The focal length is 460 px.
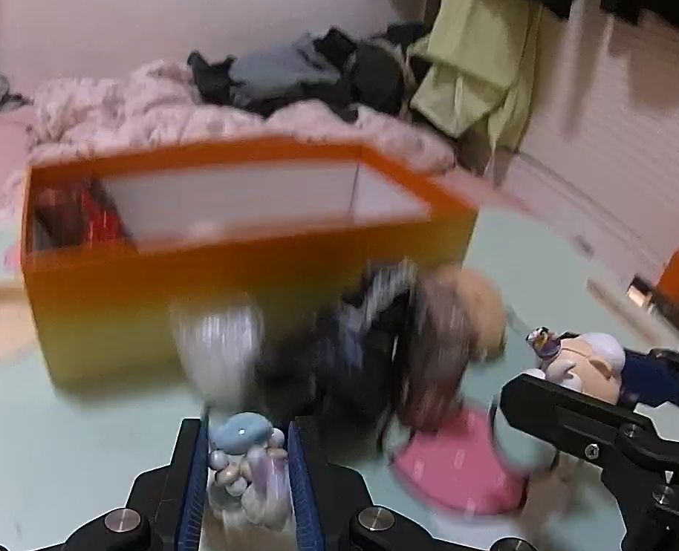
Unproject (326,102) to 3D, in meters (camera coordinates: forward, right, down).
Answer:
(1.132, -0.020, -0.447)

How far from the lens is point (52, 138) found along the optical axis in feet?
2.728

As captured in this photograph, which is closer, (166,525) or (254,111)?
(166,525)

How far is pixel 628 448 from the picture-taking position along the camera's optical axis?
102 mm

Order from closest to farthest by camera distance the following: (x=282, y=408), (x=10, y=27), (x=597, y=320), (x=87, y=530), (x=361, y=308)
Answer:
1. (x=87, y=530)
2. (x=282, y=408)
3. (x=361, y=308)
4. (x=597, y=320)
5. (x=10, y=27)

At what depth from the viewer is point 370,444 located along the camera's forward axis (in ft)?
0.604

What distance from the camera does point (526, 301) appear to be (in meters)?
0.318

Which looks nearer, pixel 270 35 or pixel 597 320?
pixel 597 320

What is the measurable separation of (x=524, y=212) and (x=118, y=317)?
1.059 m

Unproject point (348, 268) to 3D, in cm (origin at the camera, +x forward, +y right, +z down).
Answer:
(22.8, 0.5, -0.4)

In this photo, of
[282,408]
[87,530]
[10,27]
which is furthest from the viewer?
[10,27]

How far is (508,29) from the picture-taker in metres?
0.972

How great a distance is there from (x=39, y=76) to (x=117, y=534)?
1494mm

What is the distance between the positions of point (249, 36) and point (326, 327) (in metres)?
1.371

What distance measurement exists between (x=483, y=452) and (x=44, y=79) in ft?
4.874

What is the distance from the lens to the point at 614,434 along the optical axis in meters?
0.109

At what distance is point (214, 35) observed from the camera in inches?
48.94

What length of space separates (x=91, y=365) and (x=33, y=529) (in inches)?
3.04

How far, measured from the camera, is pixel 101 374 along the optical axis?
17.8 cm

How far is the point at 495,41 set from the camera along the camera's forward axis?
3.267 feet

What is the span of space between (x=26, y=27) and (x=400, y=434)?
58.29 inches

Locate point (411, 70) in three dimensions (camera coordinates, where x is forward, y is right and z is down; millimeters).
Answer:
(1241, 233, -598)
